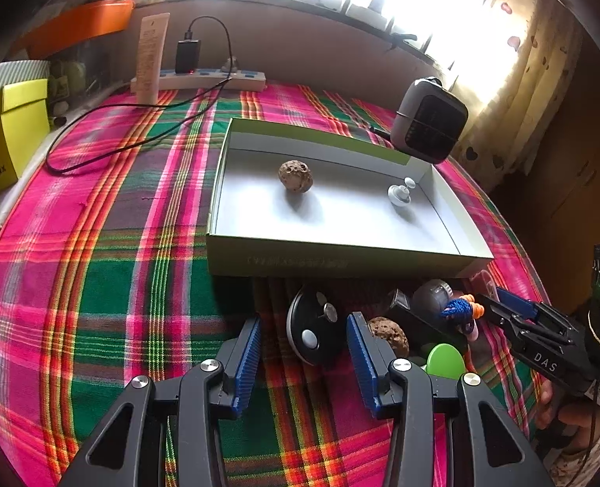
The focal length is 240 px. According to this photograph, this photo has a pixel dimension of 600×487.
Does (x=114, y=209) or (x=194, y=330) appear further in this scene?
(x=114, y=209)

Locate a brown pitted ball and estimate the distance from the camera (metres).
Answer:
[295, 176], 0.179 metres

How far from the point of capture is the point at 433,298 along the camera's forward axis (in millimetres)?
138

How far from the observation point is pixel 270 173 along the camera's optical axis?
207 mm

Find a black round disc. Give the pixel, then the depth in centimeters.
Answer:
(314, 330), 10.9 centimeters

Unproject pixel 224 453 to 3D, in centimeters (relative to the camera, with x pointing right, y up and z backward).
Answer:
(-3.6, -9.7, -7.6)

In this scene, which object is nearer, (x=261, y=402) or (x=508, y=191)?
(x=261, y=402)

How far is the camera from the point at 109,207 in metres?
0.143

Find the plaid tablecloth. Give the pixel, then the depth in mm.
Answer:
[108, 265], 117 mm

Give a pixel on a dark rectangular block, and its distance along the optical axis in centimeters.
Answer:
(418, 324), 12.1 centimeters

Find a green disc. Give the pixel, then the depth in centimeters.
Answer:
[445,359], 10.5 centimeters

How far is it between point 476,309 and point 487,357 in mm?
78

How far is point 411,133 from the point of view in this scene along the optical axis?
31.5 centimetres

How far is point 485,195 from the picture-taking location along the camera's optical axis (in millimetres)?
394

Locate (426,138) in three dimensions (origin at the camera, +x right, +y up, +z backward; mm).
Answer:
(198, 169, -319)

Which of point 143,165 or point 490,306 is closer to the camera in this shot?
point 490,306

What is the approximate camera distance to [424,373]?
66 millimetres

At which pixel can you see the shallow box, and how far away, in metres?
[336,261], 0.138 metres

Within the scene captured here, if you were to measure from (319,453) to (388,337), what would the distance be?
7.1 centimetres

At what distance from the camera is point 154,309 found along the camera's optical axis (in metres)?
0.112

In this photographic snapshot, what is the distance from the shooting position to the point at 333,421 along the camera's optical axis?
0.099m

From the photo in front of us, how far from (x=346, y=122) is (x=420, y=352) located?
36.0 cm

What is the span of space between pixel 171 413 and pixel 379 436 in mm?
107
